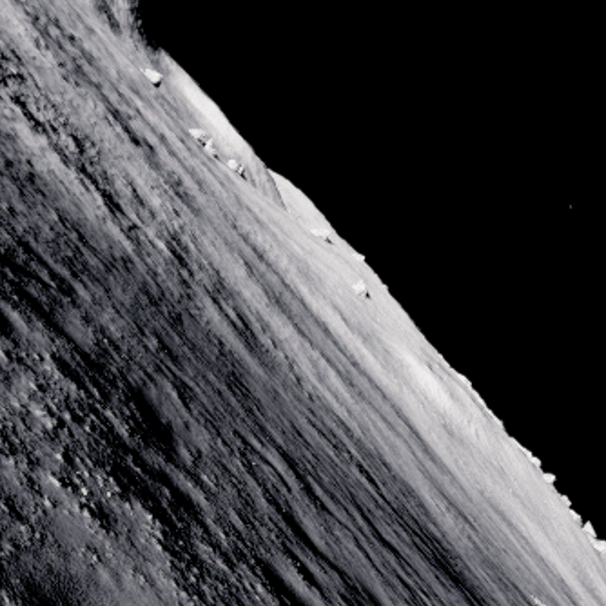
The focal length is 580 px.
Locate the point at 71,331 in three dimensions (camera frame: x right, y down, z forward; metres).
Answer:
(-2.62, 0.36, 6.97)

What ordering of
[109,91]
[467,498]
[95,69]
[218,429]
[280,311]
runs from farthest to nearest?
[95,69] > [109,91] > [467,498] > [280,311] > [218,429]

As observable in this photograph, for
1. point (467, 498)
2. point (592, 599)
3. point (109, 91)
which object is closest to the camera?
point (467, 498)

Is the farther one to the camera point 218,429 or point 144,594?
point 218,429

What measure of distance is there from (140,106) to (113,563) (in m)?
76.5

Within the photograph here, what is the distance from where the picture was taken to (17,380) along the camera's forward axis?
4.73 m

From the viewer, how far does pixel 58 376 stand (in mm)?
5474

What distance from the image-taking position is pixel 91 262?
11737 mm

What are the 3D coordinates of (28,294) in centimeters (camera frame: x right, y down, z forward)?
(-301, -5, 682)

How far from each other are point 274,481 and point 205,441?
1711 millimetres

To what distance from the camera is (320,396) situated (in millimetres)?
27537

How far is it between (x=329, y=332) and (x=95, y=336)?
51.0 metres

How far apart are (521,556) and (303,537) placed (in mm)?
52305

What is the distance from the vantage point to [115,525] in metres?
3.98

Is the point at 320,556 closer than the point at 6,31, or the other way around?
the point at 320,556

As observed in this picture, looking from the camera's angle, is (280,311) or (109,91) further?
(109,91)

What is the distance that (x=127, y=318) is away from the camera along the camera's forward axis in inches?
396

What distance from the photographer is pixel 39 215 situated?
37.5ft

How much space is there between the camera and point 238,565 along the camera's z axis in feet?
16.5

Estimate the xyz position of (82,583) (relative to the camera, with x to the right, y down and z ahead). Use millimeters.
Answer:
(-1189, 1542, 3190)

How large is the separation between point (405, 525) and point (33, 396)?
1539 cm

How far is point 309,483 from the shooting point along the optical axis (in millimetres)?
10804

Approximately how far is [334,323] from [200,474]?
2407 inches
